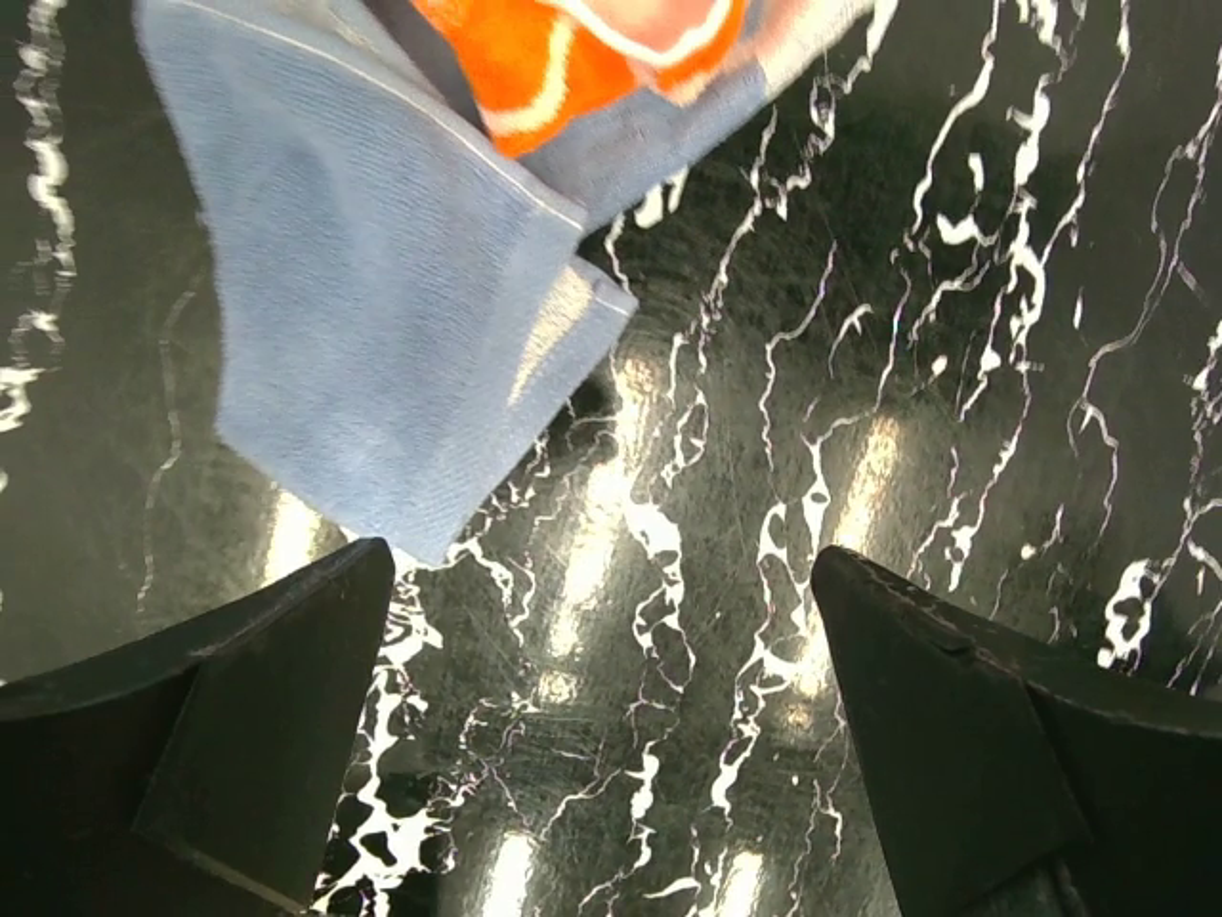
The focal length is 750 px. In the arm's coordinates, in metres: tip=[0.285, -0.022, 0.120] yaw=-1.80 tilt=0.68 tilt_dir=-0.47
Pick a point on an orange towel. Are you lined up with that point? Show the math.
Orange towel: pixel (537, 67)
Where the gripper would land if lowered straight down: (546, 455)
Error right in the image ≈ -0.008 m
Error up in the image ≈ 0.107 m
Image right, in the arm's axes = (cos(yaw), sin(yaw)) = (cos(-1.80), sin(-1.80)) = (-0.227, -0.974)
Image up, in the arm's axes = (-sin(yaw), cos(yaw)) = (0.974, -0.227)
Move = error right · image right + error up · image up = -0.008 · (-0.227, -0.974) + 0.107 · (0.974, -0.227) = (0.106, -0.016) m
Goal = tip + move = (0.285, -0.022) + (0.106, -0.016) = (0.391, -0.038) m
Distance to move = √(0.106² + (-0.016)²) = 0.107 m
Lined up (within 0.02 m)? 0.107 ≥ 0.02, so no
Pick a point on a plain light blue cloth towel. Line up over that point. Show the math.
Plain light blue cloth towel: pixel (417, 319)
Where the gripper would land if lowered straight down: (546, 455)
Error right in the image ≈ -0.039 m
Error up in the image ≈ 0.045 m
Image right, in the arm's axes = (cos(yaw), sin(yaw)) = (cos(-1.80), sin(-1.80)) = (-0.227, -0.974)
Image up, in the arm's axes = (-sin(yaw), cos(yaw)) = (0.974, -0.227)
Move = error right · image right + error up · image up = -0.039 · (-0.227, -0.974) + 0.045 · (0.974, -0.227) = (0.053, 0.028) m
Goal = tip + move = (0.285, -0.022) + (0.053, 0.028) = (0.338, 0.006) m
Distance to move = √(0.053² + 0.028²) = 0.060 m
Lined up before the move (within 0.02 m)? 0.060 ≥ 0.02, so no
